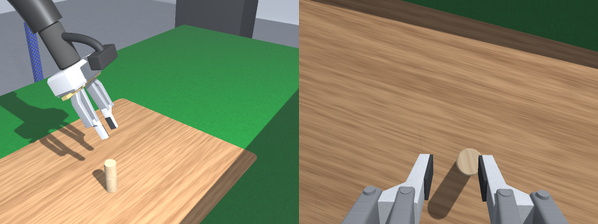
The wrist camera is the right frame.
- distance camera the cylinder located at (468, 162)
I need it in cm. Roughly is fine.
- 19cm
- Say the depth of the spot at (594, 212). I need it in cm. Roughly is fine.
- 24cm
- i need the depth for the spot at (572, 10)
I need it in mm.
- 291mm
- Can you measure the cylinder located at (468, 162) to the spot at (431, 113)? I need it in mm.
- 98mm
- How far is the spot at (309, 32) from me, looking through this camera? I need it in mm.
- 303mm
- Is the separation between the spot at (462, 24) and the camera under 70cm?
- yep
